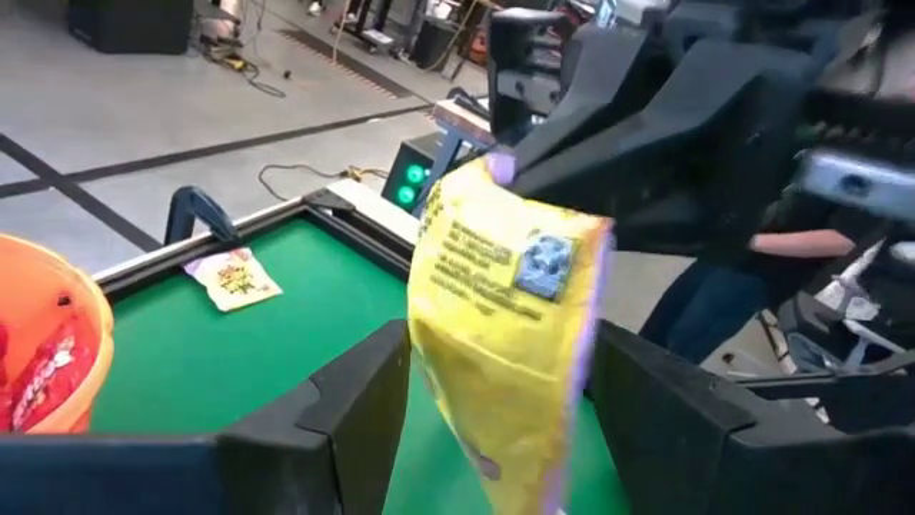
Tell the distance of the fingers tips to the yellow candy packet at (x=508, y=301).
0.8 in
